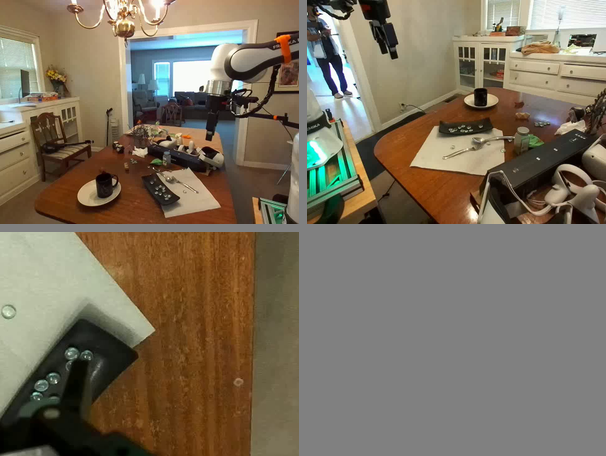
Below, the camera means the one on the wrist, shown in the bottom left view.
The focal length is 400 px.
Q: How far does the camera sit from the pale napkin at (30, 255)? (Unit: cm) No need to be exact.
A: 50cm
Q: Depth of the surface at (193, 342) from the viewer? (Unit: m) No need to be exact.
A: 0.60m
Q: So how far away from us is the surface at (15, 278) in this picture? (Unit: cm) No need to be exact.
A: 51cm
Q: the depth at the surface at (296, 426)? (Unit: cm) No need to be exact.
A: 182cm
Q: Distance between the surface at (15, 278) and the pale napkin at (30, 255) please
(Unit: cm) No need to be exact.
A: 4cm
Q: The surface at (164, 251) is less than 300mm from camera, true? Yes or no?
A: no
